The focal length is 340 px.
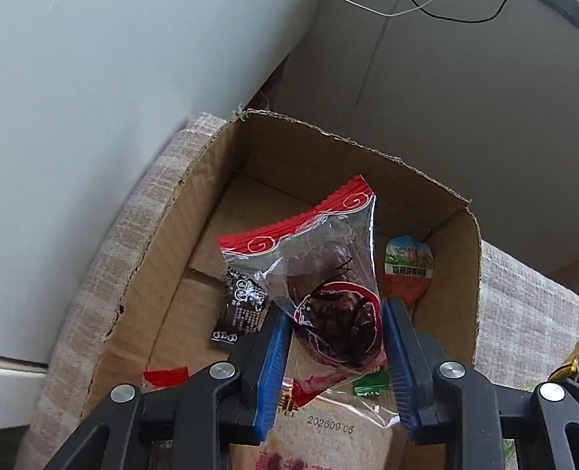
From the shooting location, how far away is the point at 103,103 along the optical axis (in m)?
0.153

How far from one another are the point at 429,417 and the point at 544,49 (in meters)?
0.585

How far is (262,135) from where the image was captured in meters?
0.205

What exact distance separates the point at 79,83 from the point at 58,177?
0.157 ft

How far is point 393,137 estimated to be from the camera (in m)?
0.651

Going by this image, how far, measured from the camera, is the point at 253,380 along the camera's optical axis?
0.253ft

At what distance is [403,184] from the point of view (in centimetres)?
20.5

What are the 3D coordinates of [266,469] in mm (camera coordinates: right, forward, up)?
(-15, 133, -112)

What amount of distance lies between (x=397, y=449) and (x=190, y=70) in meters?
0.296

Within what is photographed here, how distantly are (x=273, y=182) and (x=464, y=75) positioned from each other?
1.493 ft

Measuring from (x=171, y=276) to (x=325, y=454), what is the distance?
12.5 centimetres

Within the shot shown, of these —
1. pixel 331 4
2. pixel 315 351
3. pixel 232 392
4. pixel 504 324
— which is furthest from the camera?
pixel 331 4

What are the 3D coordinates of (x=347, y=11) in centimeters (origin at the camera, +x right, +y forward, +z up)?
(8.6, 47.2, 37.6)

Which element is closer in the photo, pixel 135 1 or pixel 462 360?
pixel 135 1

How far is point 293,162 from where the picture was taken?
0.217 metres

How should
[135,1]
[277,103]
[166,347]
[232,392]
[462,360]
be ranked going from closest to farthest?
[232,392]
[135,1]
[462,360]
[166,347]
[277,103]

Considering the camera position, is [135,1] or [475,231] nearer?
[135,1]

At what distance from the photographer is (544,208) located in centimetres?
63.2

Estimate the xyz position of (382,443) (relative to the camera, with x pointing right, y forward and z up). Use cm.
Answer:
(4.4, 14.5, -10.9)

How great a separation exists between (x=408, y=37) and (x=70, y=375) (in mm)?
606

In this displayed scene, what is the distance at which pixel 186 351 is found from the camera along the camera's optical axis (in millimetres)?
185

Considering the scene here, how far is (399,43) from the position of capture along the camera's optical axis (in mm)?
478
